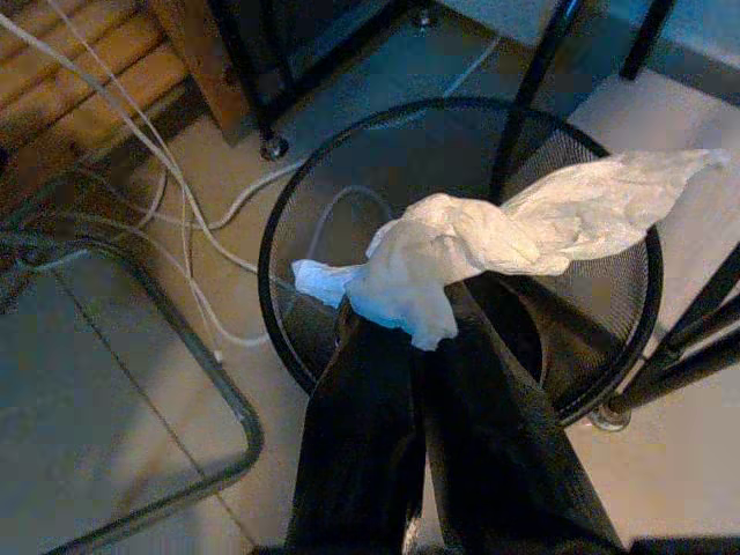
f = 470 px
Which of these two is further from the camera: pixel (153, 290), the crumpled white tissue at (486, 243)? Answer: Pixel (153, 290)
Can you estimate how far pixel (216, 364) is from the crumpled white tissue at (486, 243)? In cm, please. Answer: Roughly 56.0 centimeters
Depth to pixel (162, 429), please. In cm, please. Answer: Roughly 56.3 centimeters
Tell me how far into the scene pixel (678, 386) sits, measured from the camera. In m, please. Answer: Roughly 0.366 meters
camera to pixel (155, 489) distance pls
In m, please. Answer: Roughly 0.534 meters
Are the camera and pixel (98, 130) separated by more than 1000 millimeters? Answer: Nope
